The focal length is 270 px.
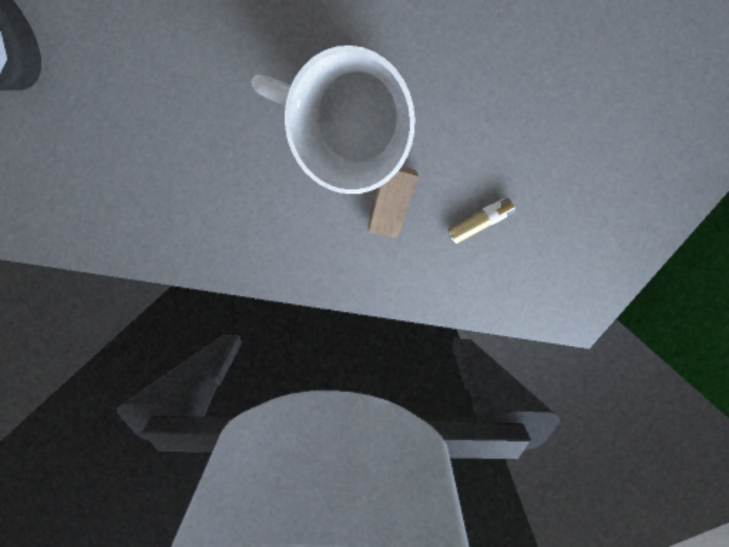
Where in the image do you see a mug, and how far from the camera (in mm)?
(346,118), 266 mm

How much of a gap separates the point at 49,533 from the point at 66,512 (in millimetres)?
24

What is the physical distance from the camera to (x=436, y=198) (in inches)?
12.18

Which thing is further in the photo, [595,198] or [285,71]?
[595,198]

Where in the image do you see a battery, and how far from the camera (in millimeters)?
(481, 220), 301 millimeters

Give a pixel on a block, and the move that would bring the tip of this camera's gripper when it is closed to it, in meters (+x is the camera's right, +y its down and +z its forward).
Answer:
(392, 202), offset (0.038, -0.106, 0.152)

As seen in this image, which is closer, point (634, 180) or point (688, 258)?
point (634, 180)

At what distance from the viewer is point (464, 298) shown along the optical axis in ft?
1.255

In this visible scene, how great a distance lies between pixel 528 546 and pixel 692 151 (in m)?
0.633

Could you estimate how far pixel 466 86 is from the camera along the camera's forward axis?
253mm

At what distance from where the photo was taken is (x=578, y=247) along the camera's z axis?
33.7 cm

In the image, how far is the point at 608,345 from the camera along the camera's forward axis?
160.5 centimetres

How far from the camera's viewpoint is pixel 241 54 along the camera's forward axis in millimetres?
245

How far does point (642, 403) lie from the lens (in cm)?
189.1

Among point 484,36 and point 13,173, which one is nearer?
point 484,36

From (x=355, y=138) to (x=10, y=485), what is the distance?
73.3 centimetres

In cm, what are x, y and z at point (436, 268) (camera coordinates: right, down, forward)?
(9.4, -0.7, 35.8)

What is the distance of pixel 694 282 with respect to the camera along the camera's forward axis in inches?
17.01

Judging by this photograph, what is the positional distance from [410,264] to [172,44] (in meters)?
0.320

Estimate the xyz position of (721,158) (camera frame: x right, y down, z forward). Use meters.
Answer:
(0.367, -0.118, 0.281)
